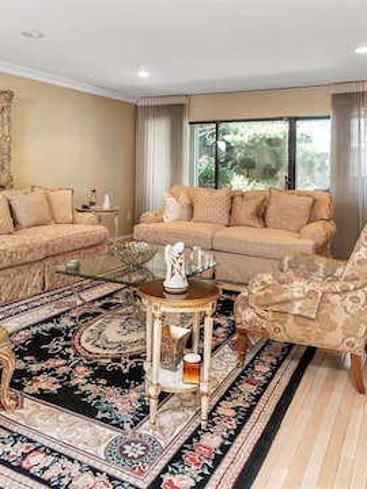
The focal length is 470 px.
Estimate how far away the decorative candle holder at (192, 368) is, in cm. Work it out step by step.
Edges: (192, 352), (190, 384)
Real span ≈ 15.4 cm
Span in the image = √((192 − 190)² + (384 − 352)²) = 32 px
Depth = focal length × real span / span in the image = 470 × 15.4 / 32 = 226.2 cm
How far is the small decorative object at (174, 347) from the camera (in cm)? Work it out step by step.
Edges: (177, 326), (169, 370)
Real span ≈ 23.1 cm
Span in the image = √((177 − 169)² + (370 − 326)²) = 45 px
Depth = focal length × real span / span in the image = 470 × 23.1 / 45 = 241.3 cm
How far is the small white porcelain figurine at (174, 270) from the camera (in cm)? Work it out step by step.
Edges: (172, 244), (176, 293)
Real span ≈ 24.9 cm
Span in the image = √((176 − 172)² + (293 − 244)²) = 49 px
Depth = focal length × real span / span in the image = 470 × 24.9 / 49 = 238.8 cm
